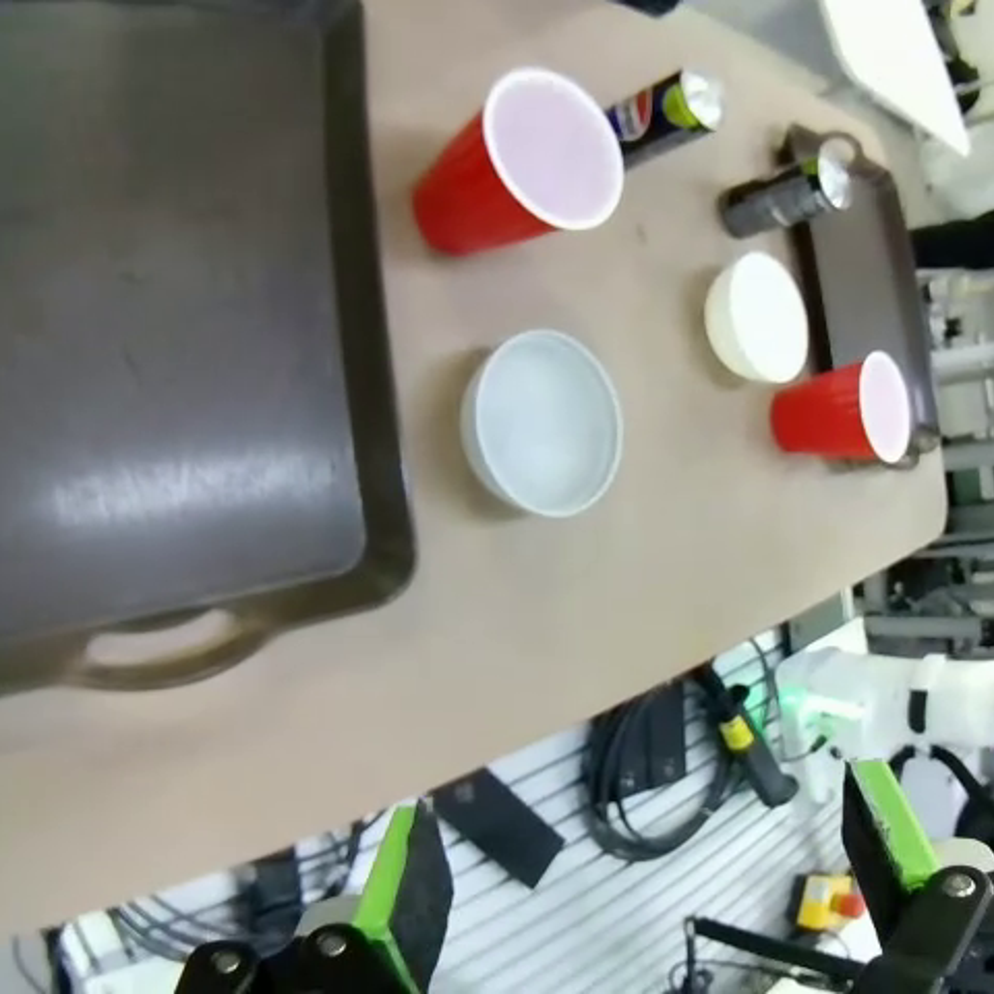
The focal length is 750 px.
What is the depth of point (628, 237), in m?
0.60
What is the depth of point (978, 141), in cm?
310.5
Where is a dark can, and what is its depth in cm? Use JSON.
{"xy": [665, 110], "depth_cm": 47.9}
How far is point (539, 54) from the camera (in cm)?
53.7
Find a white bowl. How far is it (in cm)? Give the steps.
Position in the image: (545, 421)
Edges: (541, 330), (541, 514)
Span in the image = 514 - 330 = 184 px
Actual span ~ 12.2 cm
Distance from the camera = focal length * actual span / span in the image = 750 * 12.2 / 184 = 49.7 cm
